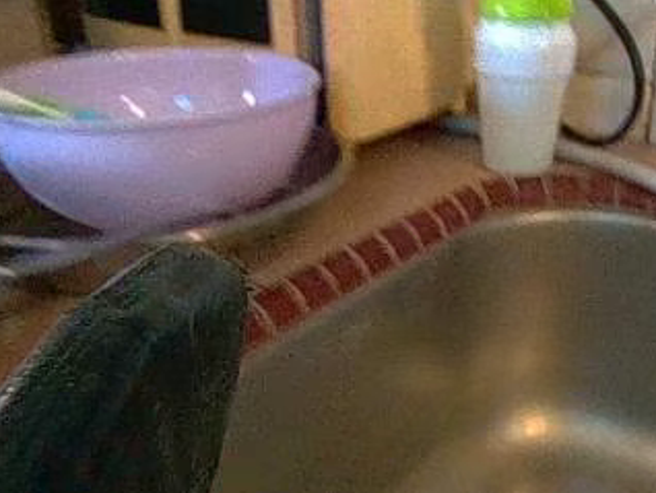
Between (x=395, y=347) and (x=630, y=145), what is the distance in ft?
0.658

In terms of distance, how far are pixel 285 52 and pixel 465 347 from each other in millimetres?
178

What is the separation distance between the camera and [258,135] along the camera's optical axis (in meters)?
0.343

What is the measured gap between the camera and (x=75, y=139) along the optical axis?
324 mm

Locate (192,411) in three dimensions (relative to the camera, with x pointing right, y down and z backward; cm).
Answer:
(-1.3, 1.6, -8.4)

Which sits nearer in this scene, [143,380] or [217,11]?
[143,380]

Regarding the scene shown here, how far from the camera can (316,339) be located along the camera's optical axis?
13.60 inches

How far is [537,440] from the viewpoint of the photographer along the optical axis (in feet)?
1.449

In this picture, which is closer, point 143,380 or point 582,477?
point 143,380

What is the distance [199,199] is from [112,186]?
0.033 metres

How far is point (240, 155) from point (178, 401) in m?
0.267

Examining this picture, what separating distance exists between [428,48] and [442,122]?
5.8 cm

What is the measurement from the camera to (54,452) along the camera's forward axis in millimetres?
65

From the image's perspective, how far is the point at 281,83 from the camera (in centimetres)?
40.4

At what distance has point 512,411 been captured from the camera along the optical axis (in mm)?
442

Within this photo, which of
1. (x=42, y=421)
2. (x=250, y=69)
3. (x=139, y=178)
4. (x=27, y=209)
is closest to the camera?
(x=42, y=421)

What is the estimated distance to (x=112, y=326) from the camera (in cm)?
7.7

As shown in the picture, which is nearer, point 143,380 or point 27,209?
point 143,380

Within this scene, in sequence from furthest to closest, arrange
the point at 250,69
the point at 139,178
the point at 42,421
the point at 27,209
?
the point at 250,69
the point at 27,209
the point at 139,178
the point at 42,421

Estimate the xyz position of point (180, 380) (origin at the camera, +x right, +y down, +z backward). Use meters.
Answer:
(-0.014, 0.012, -0.081)

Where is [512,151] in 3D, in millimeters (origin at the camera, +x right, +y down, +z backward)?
(98, -51, -431)

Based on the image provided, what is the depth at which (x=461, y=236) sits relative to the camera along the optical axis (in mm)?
407

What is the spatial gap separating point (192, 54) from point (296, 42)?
2.16 inches
